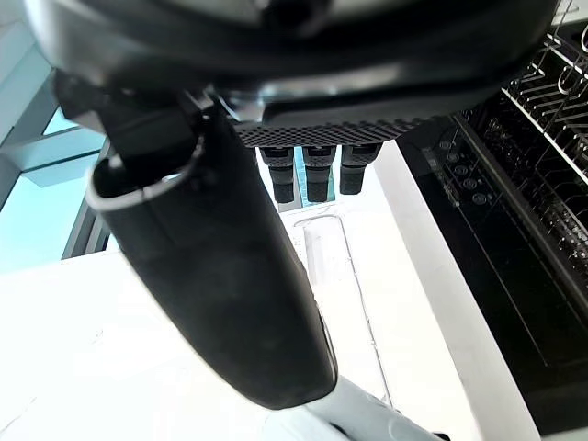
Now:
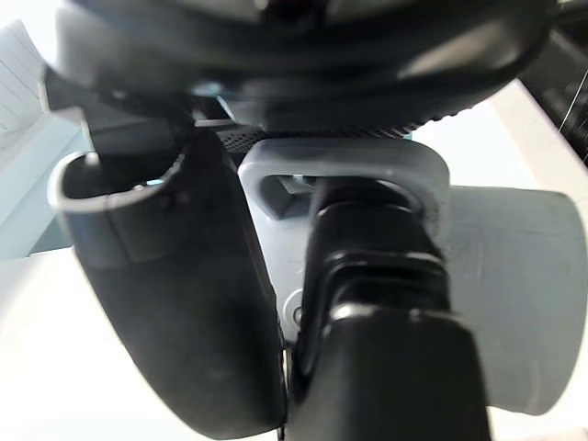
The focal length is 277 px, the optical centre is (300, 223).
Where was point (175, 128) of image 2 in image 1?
on the gripper
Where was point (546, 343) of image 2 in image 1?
out of view
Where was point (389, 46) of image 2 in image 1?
on the gripper
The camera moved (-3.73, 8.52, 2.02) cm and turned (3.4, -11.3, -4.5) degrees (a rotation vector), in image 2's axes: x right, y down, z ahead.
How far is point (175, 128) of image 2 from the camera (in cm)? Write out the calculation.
Same point in image 1: it moves with the camera, so can't triangulate
Estimated depth ~ 5.4 cm
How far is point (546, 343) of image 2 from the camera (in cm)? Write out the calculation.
Same point in image 1: out of view, so can't triangulate
Estimated depth ~ 7.7 cm
